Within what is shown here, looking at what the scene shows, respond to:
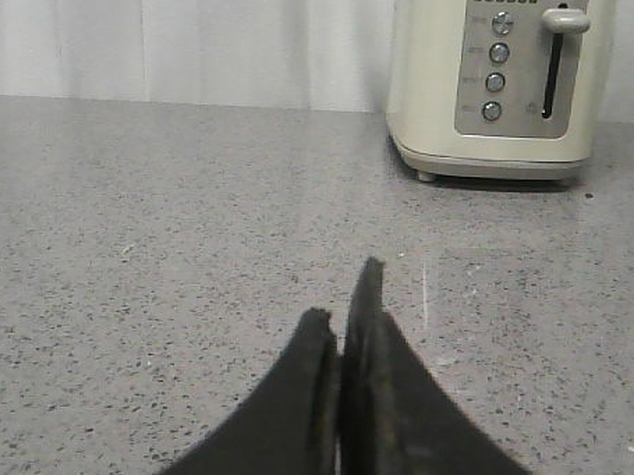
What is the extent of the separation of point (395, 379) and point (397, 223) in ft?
1.131

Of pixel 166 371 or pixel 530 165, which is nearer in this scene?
pixel 166 371

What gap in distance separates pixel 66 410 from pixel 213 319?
3.14 inches

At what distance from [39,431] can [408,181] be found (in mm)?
334

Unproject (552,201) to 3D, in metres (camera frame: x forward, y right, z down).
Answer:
(0.482, 0.169, -0.026)

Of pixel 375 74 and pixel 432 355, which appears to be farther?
pixel 375 74

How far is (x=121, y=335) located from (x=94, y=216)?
151mm

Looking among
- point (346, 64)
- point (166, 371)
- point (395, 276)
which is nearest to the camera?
point (166, 371)

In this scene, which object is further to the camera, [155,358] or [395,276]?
[395,276]

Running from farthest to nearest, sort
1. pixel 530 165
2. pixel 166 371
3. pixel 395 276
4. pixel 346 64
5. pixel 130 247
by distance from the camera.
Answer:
1. pixel 346 64
2. pixel 530 165
3. pixel 130 247
4. pixel 395 276
5. pixel 166 371

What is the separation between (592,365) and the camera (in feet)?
0.960

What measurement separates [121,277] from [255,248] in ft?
0.248

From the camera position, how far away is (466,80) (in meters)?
0.467

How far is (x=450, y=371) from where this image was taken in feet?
0.942

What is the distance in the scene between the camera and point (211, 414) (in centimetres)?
25.9

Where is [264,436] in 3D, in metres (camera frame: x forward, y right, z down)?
(0.079, -0.006, 0.022)

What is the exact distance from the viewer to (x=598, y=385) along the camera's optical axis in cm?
28.0

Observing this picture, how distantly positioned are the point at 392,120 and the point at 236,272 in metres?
0.256

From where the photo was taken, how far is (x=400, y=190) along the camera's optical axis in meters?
0.500

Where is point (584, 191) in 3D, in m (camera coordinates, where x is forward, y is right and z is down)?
(0.507, 0.202, -0.035)

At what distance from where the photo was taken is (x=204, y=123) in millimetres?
673

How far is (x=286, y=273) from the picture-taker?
369 mm

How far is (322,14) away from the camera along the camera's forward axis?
2.318 feet
